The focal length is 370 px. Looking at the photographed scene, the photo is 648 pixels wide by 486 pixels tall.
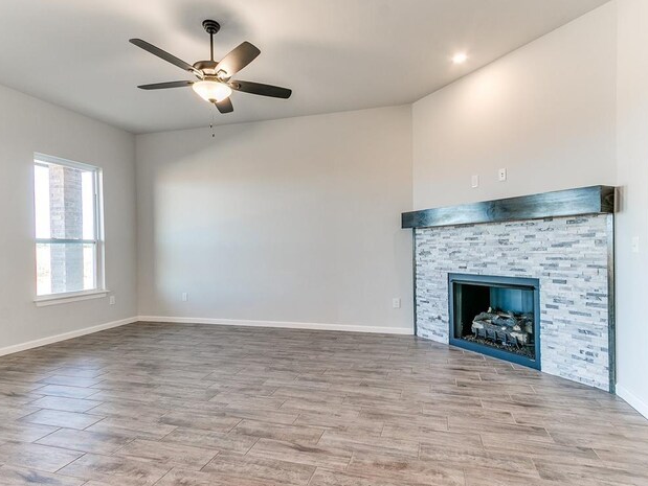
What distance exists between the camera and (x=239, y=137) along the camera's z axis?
5.28 m

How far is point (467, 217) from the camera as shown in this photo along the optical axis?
3692 mm

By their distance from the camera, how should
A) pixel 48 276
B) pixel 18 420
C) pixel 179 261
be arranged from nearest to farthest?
1. pixel 18 420
2. pixel 48 276
3. pixel 179 261

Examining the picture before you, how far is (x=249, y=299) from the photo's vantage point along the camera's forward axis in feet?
17.2

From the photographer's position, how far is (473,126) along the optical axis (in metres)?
3.82

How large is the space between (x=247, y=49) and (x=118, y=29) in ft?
4.16

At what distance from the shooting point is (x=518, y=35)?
3.10 metres

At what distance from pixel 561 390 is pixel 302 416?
6.49 feet

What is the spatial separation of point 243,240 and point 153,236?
1540 mm

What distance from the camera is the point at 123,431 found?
2.27m

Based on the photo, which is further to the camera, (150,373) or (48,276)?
(48,276)

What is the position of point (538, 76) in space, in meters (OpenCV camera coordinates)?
(1.87, -1.45, 3.18)

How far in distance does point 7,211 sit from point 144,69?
2.21 metres

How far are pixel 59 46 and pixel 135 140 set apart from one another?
8.75 ft

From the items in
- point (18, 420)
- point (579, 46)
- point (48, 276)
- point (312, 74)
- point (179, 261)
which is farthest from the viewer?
point (179, 261)

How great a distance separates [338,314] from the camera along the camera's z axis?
489 cm

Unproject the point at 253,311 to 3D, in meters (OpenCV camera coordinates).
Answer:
(-1.00, 0.98, 5.23)

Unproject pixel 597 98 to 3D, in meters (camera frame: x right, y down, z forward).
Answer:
(2.08, -1.10, 2.79)

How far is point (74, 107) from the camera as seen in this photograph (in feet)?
15.0

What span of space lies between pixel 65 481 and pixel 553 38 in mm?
4466

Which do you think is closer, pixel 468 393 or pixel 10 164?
pixel 468 393

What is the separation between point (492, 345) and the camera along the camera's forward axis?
146 inches
